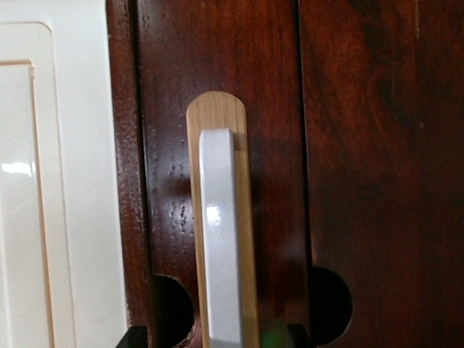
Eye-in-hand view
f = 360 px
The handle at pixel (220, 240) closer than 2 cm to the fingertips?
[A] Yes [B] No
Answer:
B
